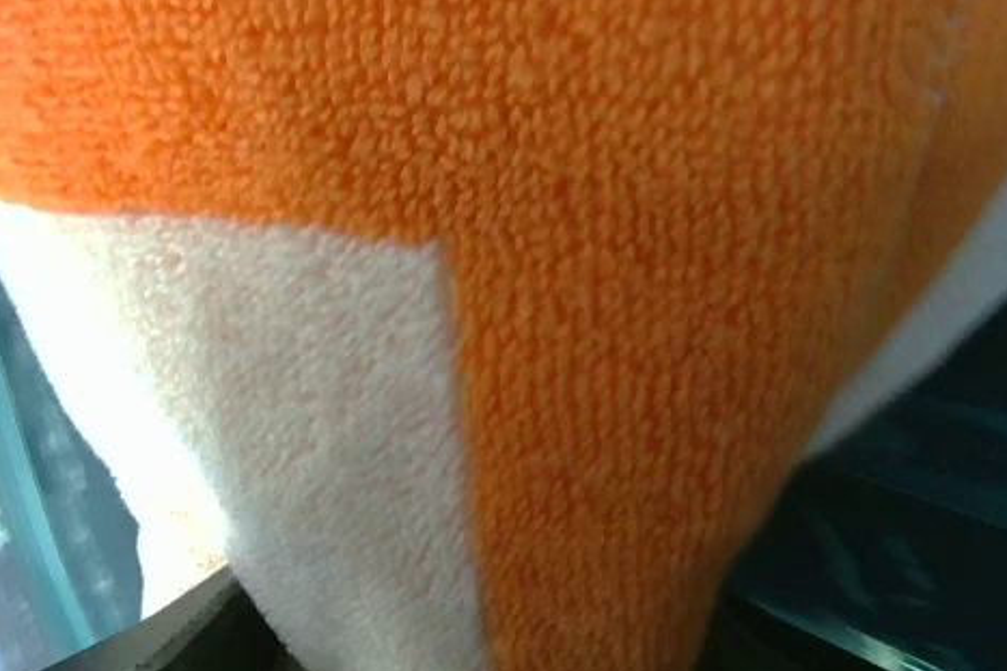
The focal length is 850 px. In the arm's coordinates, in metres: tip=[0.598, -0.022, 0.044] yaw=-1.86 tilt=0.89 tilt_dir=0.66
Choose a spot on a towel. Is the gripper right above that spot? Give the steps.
Towel: pixel (475, 257)
Going straight down, the gripper lands at: (574, 504)
Offset right in the image ≈ 0.032 m (measured in the arm's xy plane; from this camera angle, the point appears left of the landing spot)
Offset up in the image ≈ 0.061 m
Image right, in the arm's axes = (cos(yaw), sin(yaw)) = (cos(-1.86), sin(-1.86)) = (-0.285, -0.958)
Image up, in the arm's axes = (-sin(yaw), cos(yaw)) = (0.958, -0.285)
Move = offset right × image right + offset up × image up = 0.032 × (-0.285, -0.958) + 0.061 × (0.958, -0.285) = (0.049, -0.048) m
Goal = tip + move = (0.598, -0.022) + (0.049, -0.048) = (0.647, -0.070) m
Distance to move = √(0.049² + (-0.048)²) = 0.069 m
Lined up (within 0.02 m)? 0.069 ≥ 0.02, so no
